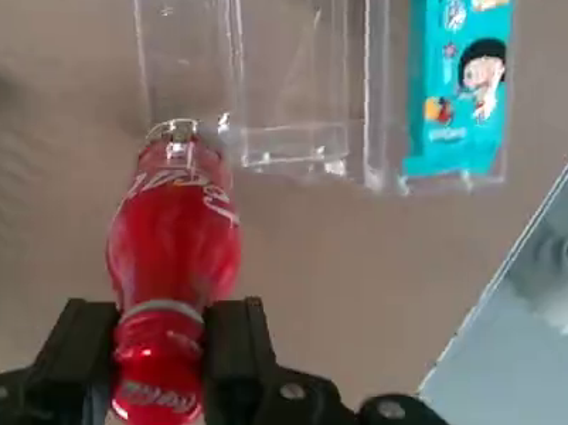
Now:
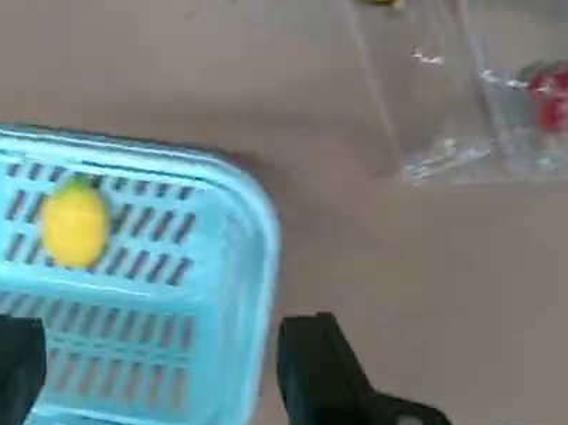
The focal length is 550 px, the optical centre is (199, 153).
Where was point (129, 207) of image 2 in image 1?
out of view
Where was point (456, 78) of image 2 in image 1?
[228, 55]
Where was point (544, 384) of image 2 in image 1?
hidden
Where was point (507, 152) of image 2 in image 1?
[258, 145]
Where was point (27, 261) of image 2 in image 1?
out of view
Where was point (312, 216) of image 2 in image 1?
[48, 157]
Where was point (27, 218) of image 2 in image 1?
out of view
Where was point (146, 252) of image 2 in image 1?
out of view
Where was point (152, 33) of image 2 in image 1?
out of view
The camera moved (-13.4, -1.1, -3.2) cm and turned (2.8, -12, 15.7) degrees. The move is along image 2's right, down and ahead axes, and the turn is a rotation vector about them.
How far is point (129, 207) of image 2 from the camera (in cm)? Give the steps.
In image 1: out of view, so can't triangulate
Estimated depth ≈ 55.3 cm
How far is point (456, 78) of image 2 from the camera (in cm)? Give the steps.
In image 1: (228, 55)
Lens distortion: small
Without the rotation = (228, 55) rotated by (-2.8, 12, -15.7) degrees = (319, 60)
Parallax in x = 319 - 456 = -137 px
Pixels from centre = 319 - 199 = 120 px
Depth = (focal length * move right - pixels from centre * move ahead) / parallax = (550 * (-13.4) - 120 * (-3.2)) / (-137) = (-7370 - (-384)) / (-137) = -6986 / (-137) = 51.0 cm
